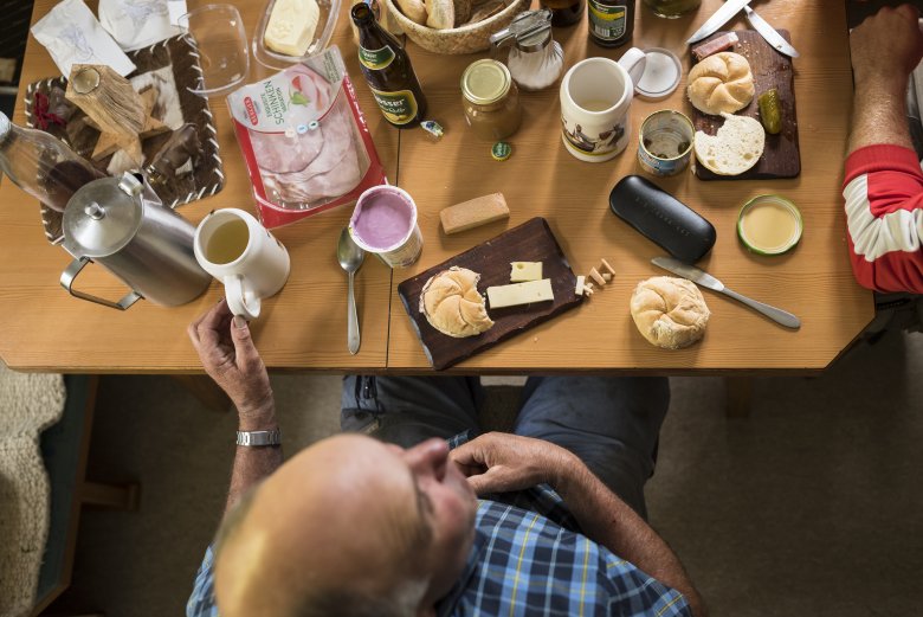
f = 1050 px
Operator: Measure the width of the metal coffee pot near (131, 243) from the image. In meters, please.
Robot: 0.14 metres.
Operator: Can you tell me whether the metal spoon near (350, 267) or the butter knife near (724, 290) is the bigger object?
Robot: The butter knife.
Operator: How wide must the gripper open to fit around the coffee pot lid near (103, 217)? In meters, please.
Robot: 0.12 metres.
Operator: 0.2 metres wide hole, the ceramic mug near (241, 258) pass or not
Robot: Yes.
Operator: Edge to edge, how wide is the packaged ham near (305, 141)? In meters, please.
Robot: 0.17 metres.
